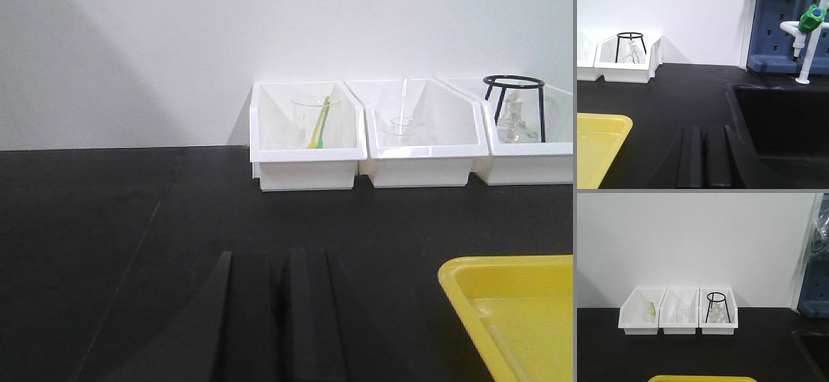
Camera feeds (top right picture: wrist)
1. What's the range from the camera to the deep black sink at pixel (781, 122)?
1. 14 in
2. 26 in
2.
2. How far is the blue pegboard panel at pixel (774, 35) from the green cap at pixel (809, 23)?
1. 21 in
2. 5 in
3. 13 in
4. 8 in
3.
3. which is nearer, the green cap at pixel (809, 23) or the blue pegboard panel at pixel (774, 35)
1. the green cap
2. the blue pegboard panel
1.
